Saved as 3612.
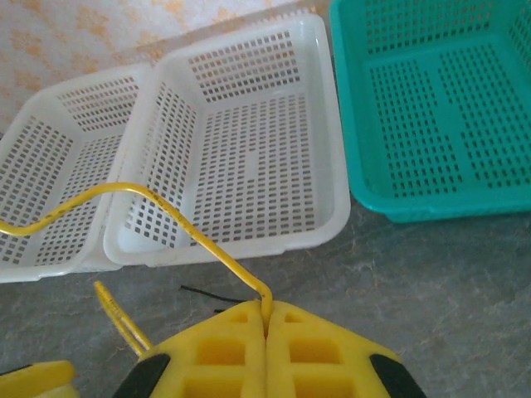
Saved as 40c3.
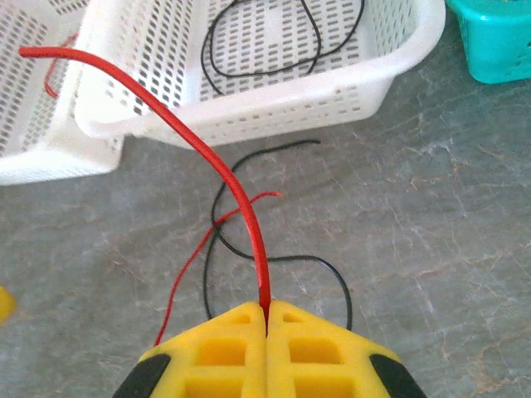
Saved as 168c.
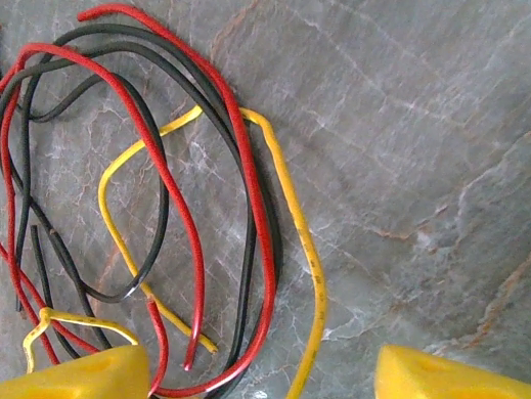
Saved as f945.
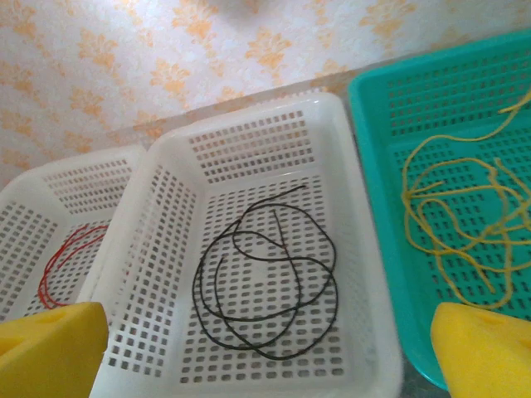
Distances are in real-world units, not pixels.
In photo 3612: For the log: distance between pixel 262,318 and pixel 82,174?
602 millimeters.
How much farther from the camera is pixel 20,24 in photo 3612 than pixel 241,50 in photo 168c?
410 millimeters.
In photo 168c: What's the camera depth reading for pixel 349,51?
104 millimeters.
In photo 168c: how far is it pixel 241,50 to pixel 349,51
35 millimeters.
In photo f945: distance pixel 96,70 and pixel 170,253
272 millimeters.
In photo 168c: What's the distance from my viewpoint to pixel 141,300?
172 millimeters.
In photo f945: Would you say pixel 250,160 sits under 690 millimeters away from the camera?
Yep.
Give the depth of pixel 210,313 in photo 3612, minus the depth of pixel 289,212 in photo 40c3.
106 millimeters.
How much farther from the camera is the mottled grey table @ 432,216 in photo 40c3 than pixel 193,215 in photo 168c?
94 millimeters.
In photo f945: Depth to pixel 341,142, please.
342 millimeters.
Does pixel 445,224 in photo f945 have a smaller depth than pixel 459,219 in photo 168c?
Nope.
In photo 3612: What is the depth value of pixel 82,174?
577 millimeters.
